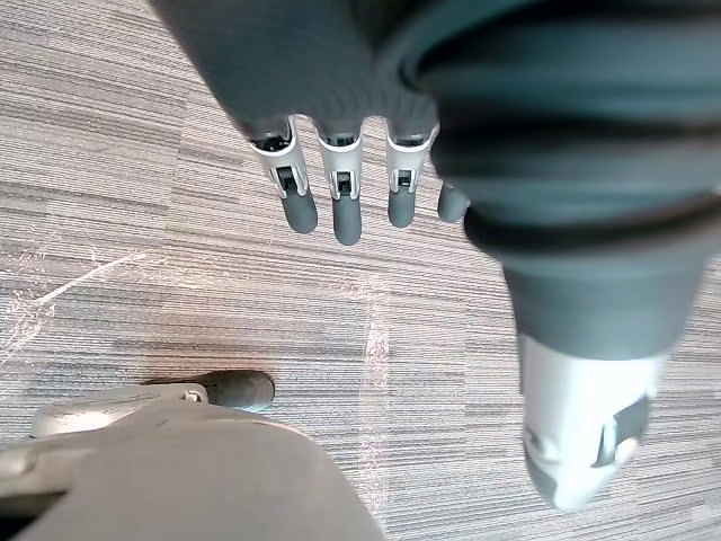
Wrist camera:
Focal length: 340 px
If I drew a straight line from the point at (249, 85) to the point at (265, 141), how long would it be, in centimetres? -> My estimate is 4.1 cm.
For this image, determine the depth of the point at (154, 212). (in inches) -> Depth: 20.1 in.
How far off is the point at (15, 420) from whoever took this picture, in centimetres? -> It's roughly 43.4 cm from the lens.
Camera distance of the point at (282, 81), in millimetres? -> Maybe 77 mm.
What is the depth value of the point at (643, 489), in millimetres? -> 799 mm from the camera.
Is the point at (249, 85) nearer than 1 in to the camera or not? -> no
